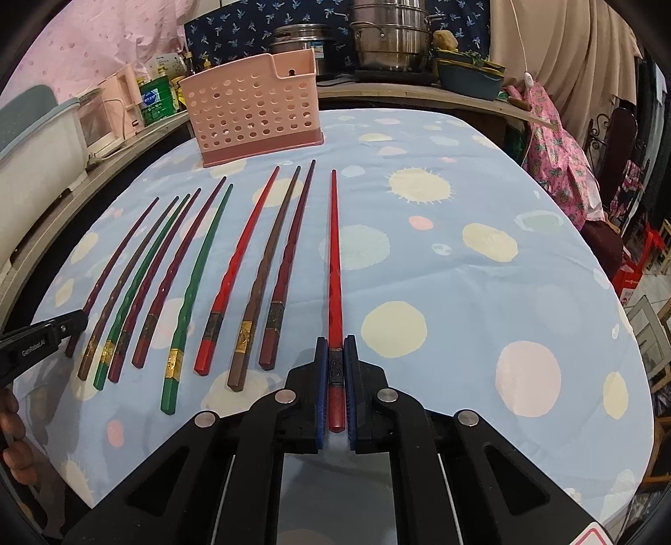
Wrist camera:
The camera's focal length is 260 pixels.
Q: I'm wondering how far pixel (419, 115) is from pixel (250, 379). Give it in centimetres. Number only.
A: 53.7
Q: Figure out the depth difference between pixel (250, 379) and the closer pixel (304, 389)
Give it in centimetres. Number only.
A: 4.5
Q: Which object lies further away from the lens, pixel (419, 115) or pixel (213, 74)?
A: pixel (419, 115)
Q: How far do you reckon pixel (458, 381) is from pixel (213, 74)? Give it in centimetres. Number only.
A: 39.9
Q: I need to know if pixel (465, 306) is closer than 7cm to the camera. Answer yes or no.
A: no
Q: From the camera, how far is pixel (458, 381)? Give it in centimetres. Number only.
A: 11.3
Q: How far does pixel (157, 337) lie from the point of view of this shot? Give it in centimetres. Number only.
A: 14.4
